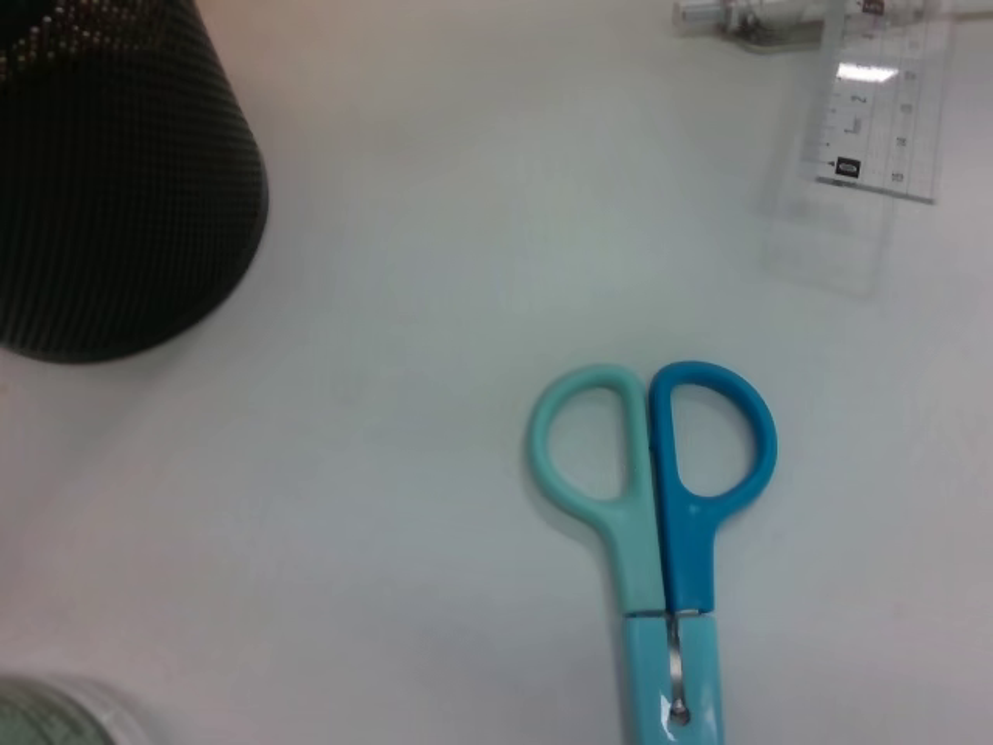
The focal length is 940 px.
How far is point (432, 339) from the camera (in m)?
0.218
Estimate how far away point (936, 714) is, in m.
0.190
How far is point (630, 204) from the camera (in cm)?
22.9
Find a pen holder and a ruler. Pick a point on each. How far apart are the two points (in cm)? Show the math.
Pen holder: at (135, 197), depth ≈ 17.5 cm
Ruler: at (874, 132), depth ≈ 21.6 cm
Offset in the image plane ≈ 15.4 cm
Depth offset = 21.6 − 17.5 = 4.1 cm
Straight-line distance = √(offset in the image plane² + depth offset²) = √(15.4² + 4.1²) = 15.9 cm
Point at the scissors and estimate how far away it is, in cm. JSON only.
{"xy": [660, 526], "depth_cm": 20.2}
